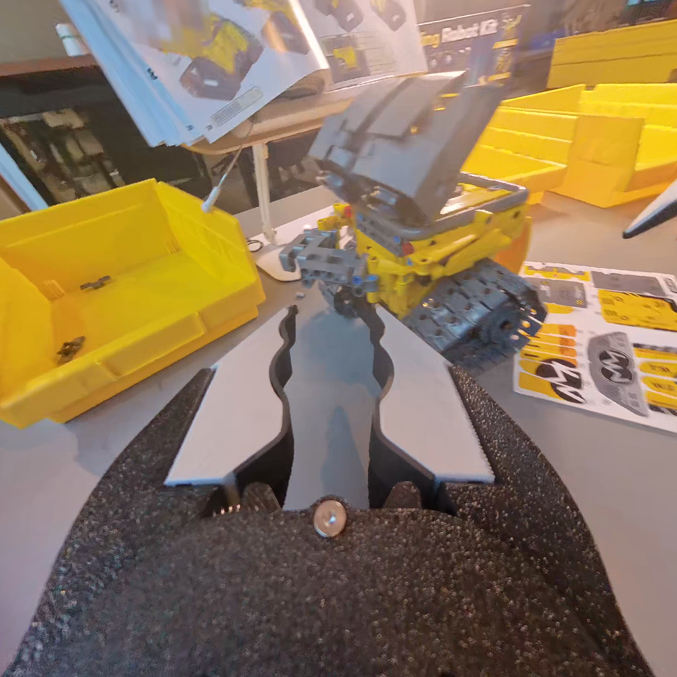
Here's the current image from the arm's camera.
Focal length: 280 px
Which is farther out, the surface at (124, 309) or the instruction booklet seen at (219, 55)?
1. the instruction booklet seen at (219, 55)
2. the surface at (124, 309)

2. the surface at (124, 309)

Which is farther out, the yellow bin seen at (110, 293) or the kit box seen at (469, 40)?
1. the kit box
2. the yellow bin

1. the kit box

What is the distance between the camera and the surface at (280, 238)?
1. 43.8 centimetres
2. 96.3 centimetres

1. 43.8 centimetres

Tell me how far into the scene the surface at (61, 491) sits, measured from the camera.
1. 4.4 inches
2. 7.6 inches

2. 7.6 inches

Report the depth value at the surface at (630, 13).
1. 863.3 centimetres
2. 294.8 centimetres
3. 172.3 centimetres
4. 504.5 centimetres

2. 294.8 centimetres

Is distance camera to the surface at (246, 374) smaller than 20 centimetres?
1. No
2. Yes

2. Yes

